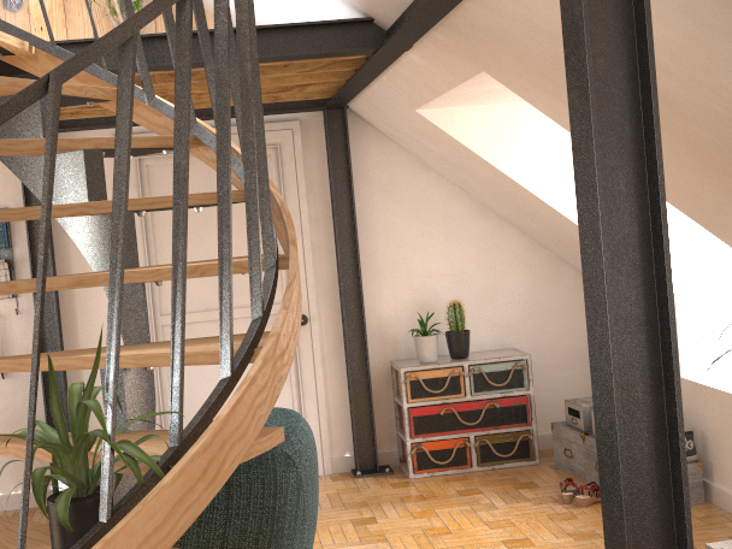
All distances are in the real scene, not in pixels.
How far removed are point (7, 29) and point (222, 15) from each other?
171cm

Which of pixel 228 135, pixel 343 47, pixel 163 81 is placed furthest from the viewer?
pixel 163 81

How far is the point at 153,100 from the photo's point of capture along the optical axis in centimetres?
406

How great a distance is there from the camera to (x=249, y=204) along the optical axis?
302cm

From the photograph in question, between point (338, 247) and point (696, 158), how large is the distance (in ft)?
11.1

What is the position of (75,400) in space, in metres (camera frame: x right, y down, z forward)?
(-0.72, 0.31, 2.62)

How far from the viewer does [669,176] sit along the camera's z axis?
4.04m

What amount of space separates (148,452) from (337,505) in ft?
11.7

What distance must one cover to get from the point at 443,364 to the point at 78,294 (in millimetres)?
2344

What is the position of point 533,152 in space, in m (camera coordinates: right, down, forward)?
(0.90, -0.66, 5.78)

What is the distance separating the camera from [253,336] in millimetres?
2891

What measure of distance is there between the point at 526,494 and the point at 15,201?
359 centimetres

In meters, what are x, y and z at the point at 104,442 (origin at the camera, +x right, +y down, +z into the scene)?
(-0.61, 0.39, 2.48)

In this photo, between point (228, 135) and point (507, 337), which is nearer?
point (228, 135)

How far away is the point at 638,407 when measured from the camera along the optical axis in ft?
7.28

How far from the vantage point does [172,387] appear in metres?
2.62

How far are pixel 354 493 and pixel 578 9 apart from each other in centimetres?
472

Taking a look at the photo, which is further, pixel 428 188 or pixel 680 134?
pixel 428 188

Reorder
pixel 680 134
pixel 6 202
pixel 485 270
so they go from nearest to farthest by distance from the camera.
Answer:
pixel 680 134, pixel 6 202, pixel 485 270

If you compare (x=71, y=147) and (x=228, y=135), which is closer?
(x=228, y=135)

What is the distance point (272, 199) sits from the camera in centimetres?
358

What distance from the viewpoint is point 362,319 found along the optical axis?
686 centimetres

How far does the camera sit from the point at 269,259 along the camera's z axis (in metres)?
3.19
